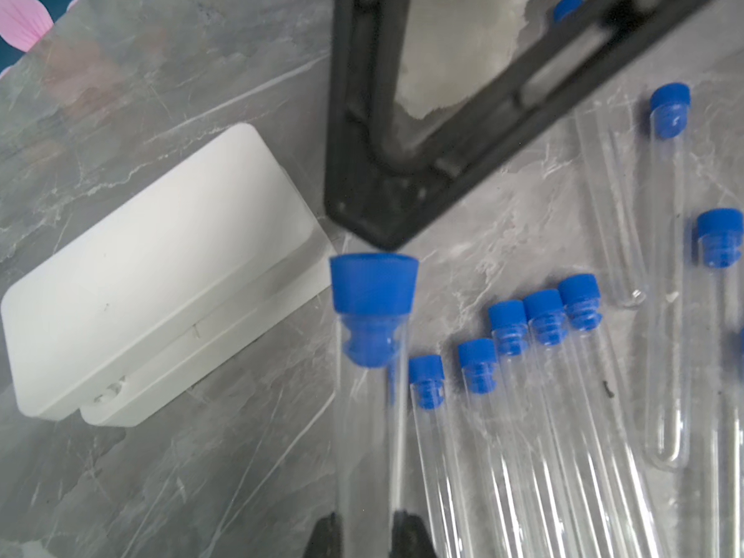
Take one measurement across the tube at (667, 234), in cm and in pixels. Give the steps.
Real span ≈ 16.1 cm
Edge pixels: (667, 85), (667, 469)
Span in pixels = 469 − 85 = 384 px
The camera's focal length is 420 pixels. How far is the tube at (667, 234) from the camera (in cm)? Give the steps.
Distance = focal length × real span ÷ span in pixels = 420 × 16.1 ÷ 384 = 17.6 cm
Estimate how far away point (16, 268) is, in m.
0.272
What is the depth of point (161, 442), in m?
0.211
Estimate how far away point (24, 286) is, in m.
0.191
